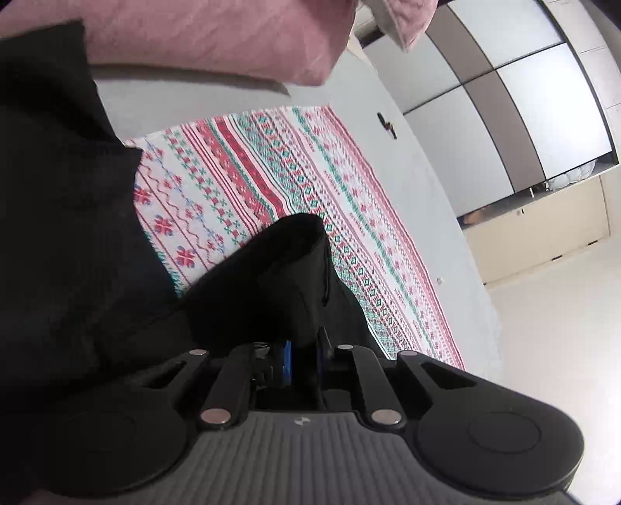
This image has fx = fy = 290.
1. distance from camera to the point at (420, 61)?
Maybe 1413 millimetres.
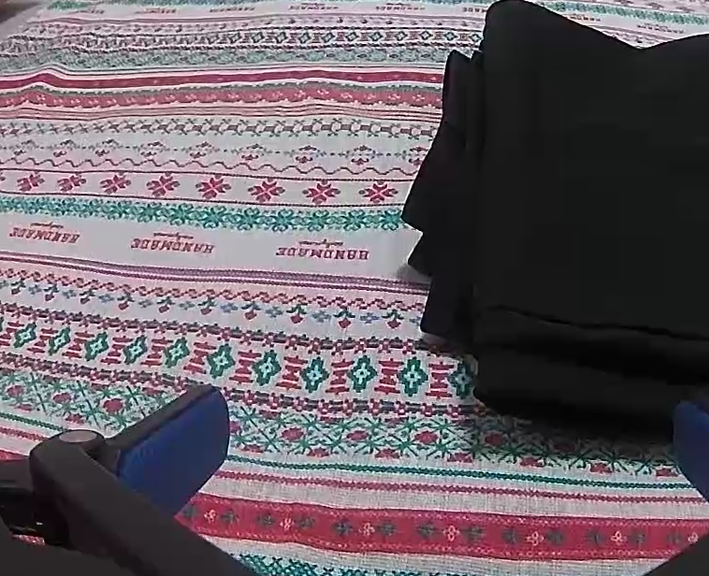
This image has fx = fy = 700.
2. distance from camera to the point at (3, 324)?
Maybe 254 millimetres.
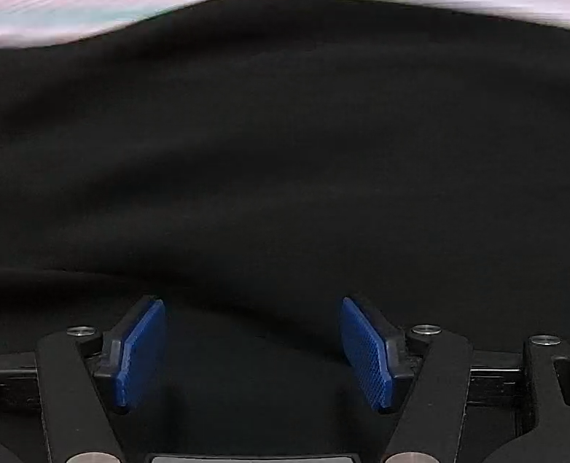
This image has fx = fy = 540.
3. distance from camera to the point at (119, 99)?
Maybe 268 millimetres.
